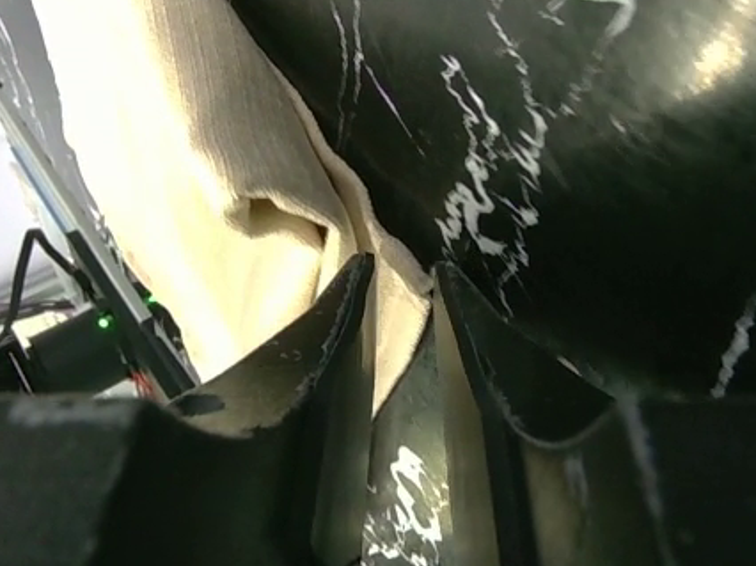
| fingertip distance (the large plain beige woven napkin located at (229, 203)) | 0.039 m |
